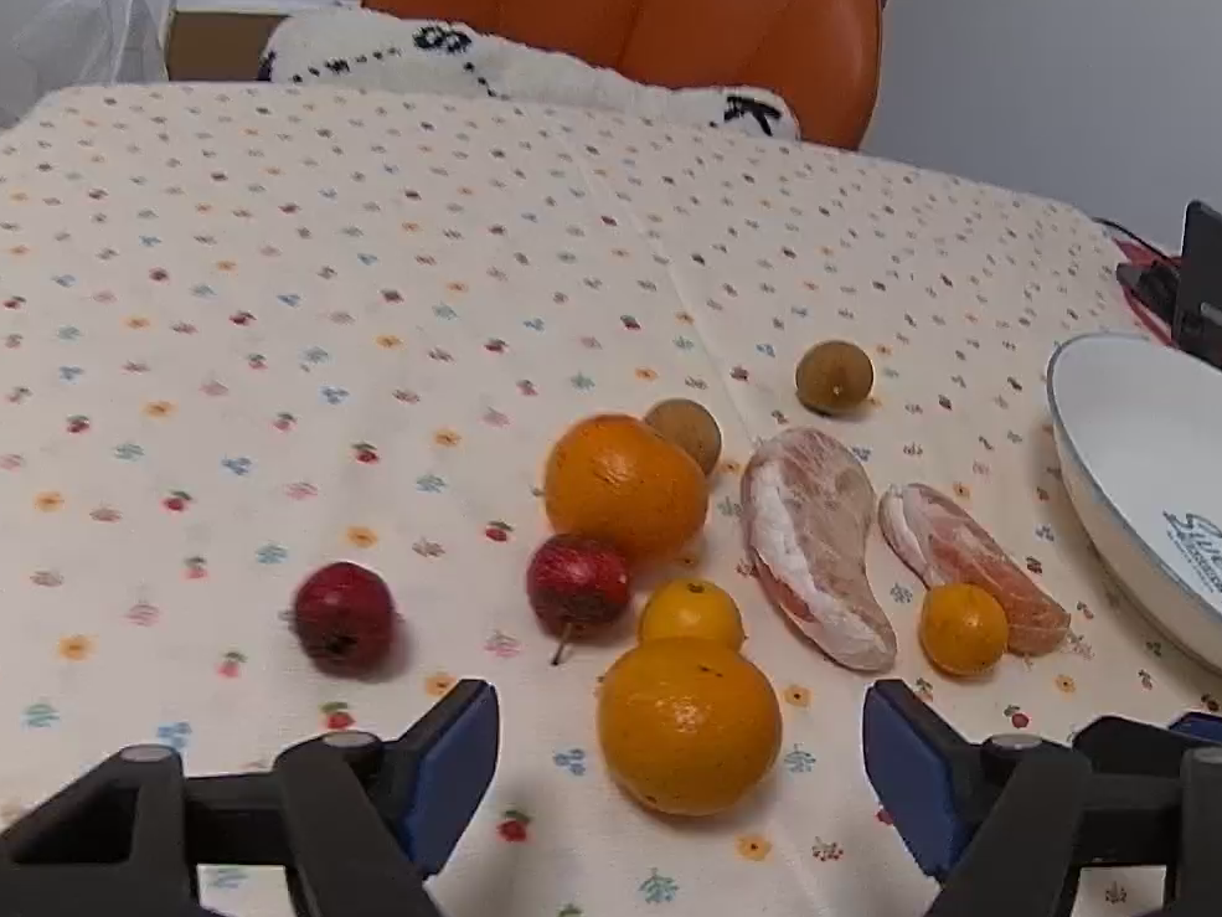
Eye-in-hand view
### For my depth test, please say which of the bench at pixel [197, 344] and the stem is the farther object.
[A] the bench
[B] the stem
[A]

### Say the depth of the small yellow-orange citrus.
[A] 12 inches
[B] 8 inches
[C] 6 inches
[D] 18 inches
[B]

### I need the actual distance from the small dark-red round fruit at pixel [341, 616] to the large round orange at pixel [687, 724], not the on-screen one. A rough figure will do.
3 inches.

